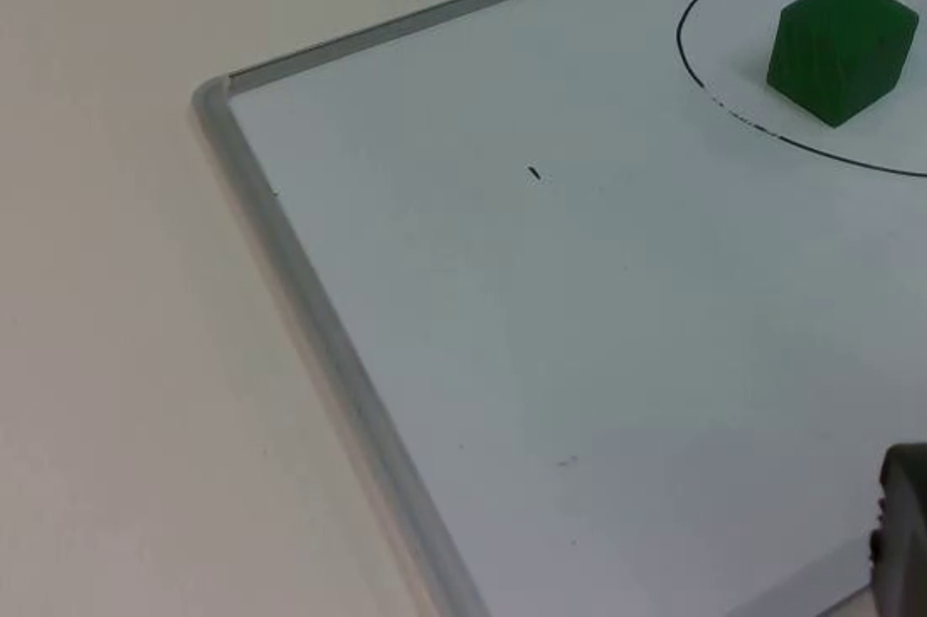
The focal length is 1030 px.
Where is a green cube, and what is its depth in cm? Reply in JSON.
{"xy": [843, 44], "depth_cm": 51.2}
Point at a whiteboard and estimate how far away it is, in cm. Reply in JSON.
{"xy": [633, 313], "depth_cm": 46.9}
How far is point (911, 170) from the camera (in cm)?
52.5
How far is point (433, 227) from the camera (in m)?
0.505
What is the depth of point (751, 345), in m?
0.456
